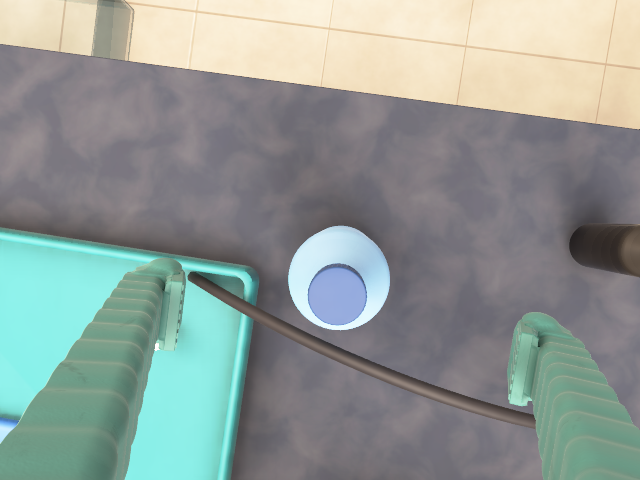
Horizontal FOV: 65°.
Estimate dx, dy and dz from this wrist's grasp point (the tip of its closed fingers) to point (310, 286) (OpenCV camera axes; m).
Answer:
(-0.020, -0.023, -0.014)

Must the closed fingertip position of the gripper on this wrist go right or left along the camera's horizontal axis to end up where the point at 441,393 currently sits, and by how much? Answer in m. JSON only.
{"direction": "right", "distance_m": 0.082}

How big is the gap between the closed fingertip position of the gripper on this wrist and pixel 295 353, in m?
0.235

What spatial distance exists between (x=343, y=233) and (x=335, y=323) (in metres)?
0.085

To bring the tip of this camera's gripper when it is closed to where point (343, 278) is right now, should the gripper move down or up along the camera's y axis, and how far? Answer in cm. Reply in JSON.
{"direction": "up", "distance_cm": 2.8}

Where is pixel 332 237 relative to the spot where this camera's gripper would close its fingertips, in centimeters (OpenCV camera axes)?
(-0.6, -5.1, 4.8)

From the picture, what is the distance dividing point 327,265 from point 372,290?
0.143 feet

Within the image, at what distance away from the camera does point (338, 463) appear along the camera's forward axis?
0.522 metres

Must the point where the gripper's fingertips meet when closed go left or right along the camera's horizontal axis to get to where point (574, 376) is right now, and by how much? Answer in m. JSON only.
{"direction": "right", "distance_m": 0.085}

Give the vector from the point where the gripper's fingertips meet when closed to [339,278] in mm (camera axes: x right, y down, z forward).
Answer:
(-4, -28, -15)

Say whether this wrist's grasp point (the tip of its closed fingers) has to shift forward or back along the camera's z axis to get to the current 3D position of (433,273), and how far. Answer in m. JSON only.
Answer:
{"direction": "forward", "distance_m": 0.210}

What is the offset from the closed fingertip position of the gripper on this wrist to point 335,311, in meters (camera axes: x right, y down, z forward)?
(-0.006, -0.009, -0.014)

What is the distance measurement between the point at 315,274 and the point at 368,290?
44mm

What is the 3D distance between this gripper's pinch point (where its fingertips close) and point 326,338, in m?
0.225

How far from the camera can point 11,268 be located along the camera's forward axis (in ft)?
1.722

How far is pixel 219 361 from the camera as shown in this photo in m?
0.518

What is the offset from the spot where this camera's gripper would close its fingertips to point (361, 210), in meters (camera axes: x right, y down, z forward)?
(0.027, -0.080, 0.211)

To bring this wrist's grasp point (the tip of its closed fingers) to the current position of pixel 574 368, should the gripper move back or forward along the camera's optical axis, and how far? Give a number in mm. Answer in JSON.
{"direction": "back", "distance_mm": 94}

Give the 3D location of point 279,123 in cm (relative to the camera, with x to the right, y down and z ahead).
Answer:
(-4.1, -11.9, 51.0)

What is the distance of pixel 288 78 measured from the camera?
1.222 meters
